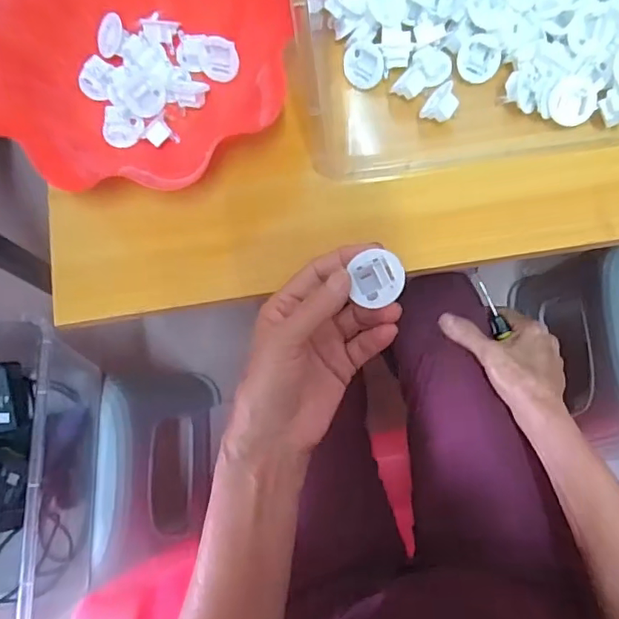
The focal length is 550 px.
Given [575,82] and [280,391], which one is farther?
[575,82]

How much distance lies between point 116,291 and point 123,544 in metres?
0.332

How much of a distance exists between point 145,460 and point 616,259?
0.594 m

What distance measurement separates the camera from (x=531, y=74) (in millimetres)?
422

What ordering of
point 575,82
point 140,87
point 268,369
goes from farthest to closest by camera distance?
point 140,87, point 575,82, point 268,369

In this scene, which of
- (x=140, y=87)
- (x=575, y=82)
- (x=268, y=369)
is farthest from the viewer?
(x=140, y=87)

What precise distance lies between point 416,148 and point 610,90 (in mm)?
145

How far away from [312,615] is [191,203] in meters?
0.364

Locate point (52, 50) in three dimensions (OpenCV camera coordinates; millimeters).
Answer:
(-200, -201, 459)

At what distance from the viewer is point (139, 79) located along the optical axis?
0.456 metres

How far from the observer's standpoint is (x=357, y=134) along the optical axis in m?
0.450

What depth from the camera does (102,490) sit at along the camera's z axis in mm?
599

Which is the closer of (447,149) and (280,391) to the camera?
(280,391)

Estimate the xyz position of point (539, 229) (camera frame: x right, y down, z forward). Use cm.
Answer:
(18.1, -6.2, 42.5)

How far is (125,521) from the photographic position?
61.5 centimetres

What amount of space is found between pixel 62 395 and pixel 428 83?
1.574ft

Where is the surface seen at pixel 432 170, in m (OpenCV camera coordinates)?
(0.098, -0.109, 0.440)

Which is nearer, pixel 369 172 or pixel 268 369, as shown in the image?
pixel 268 369

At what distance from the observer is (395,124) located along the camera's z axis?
0.448 meters

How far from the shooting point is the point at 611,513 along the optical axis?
1.154 ft

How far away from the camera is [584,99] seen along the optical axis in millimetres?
413

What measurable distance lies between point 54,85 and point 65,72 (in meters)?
0.018

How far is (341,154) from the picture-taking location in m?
0.449
